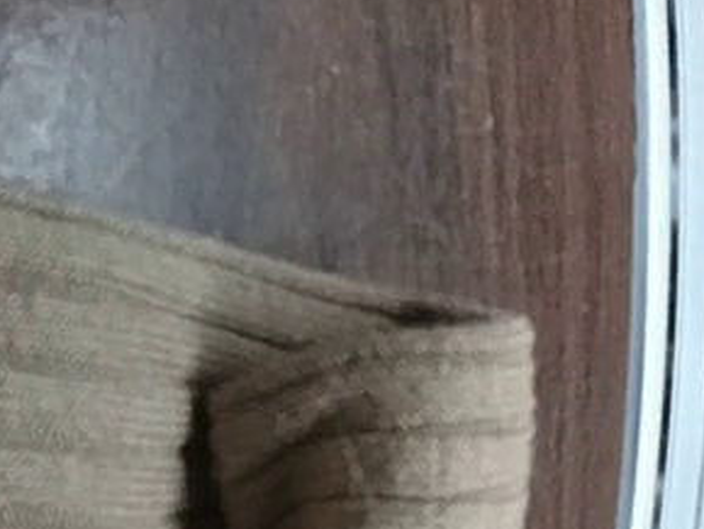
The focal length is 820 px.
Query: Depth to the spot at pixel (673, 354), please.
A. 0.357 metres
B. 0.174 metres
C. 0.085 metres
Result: B
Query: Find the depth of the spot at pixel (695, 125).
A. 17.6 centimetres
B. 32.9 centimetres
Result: A
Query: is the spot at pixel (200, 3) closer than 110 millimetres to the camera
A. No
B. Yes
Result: B
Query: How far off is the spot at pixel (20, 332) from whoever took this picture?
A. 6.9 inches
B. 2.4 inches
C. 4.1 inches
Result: B
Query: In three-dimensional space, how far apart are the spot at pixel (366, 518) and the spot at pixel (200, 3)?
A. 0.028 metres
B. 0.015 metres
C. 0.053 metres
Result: C
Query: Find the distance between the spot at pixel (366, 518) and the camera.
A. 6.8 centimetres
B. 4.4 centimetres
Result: A
